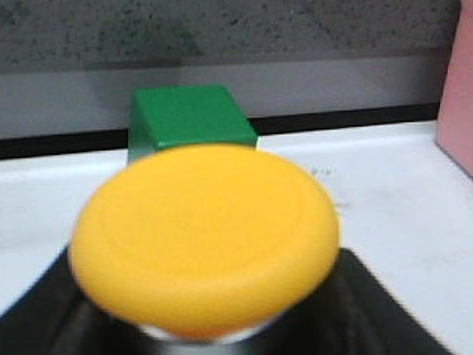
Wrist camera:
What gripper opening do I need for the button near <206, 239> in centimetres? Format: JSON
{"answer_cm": 3.9}
